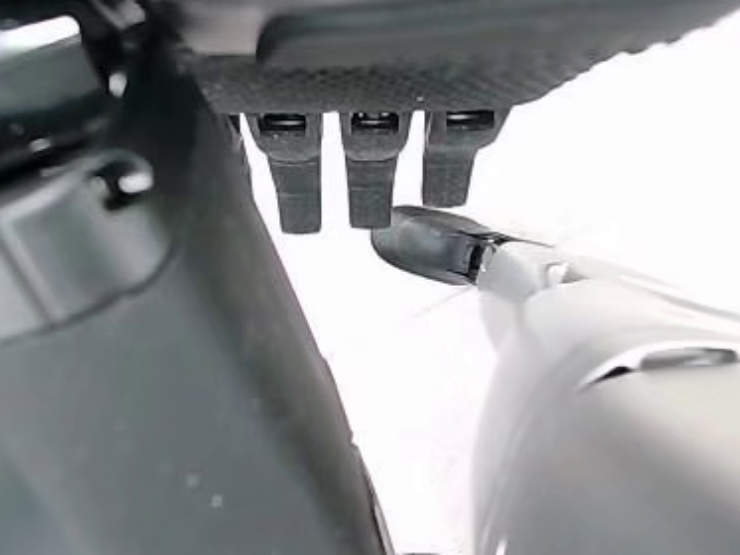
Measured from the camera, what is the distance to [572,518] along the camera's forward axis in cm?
13.0

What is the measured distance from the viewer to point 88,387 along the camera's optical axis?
2.36 inches

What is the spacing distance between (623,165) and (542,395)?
1.508ft

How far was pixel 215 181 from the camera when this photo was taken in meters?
0.066

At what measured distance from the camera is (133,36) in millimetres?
60

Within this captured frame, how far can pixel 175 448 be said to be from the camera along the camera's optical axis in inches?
2.64

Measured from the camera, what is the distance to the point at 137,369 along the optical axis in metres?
0.061

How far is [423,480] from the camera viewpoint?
62.2 cm

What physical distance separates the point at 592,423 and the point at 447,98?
10.3 cm

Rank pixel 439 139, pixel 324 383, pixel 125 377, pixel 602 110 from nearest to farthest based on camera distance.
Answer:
pixel 125 377 → pixel 324 383 → pixel 439 139 → pixel 602 110

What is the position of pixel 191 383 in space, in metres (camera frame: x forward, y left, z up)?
(0.065, 0.020, -0.012)

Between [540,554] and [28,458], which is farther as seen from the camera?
[540,554]

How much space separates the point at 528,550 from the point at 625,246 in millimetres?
511

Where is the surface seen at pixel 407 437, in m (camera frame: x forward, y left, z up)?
(0.621, -0.037, -0.165)

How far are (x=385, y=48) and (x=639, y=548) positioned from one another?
0.101 metres

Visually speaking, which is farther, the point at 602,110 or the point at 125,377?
the point at 602,110

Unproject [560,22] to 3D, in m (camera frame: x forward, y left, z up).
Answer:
(0.069, -0.021, 0.028)

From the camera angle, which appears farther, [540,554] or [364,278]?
[364,278]

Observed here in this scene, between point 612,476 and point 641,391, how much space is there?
40 millimetres

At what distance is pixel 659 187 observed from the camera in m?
0.592

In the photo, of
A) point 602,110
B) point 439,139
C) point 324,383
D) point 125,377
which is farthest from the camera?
point 602,110

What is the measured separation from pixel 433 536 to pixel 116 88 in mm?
642

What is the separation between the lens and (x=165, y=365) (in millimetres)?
63
